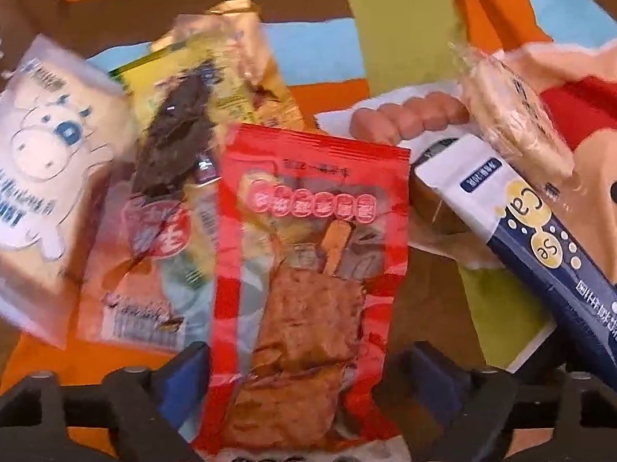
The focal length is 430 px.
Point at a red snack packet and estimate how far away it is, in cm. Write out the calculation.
Pixel: (311, 210)
Opposite edges: (215, 299), (393, 300)
Size in the image = sqrt((393 - 215)^2 + (300 - 299)^2) = 178 px
True size ≈ 6.6 cm
Distance from the camera = focal length * true size / size in the image = 430 * 6.6 / 178 = 15.9 cm
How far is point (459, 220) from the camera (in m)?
0.174
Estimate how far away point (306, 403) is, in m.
0.142
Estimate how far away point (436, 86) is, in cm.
23.4
